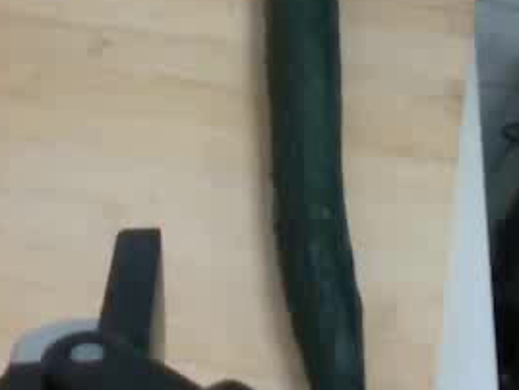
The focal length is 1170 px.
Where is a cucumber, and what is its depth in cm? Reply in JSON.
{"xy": [308, 148], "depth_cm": 55.6}
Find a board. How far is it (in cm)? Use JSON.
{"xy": [55, 165], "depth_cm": 58.5}
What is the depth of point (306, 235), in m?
0.536
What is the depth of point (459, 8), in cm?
62.8
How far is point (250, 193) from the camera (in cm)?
57.8
